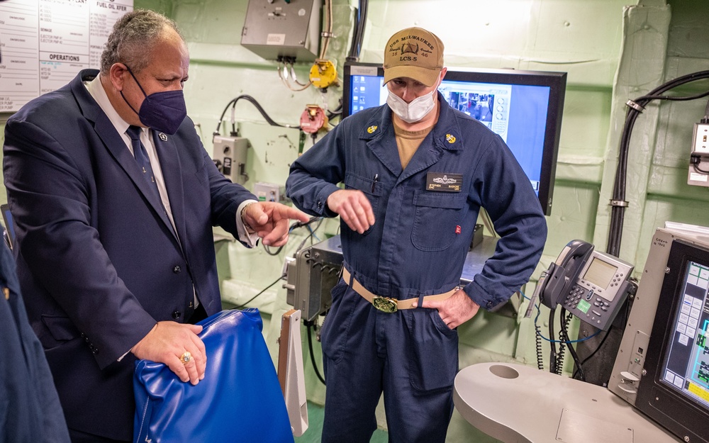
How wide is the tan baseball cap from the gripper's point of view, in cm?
17 centimeters
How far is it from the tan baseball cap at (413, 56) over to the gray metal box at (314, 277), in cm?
109 centimeters
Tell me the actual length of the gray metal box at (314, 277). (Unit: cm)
34 centimeters
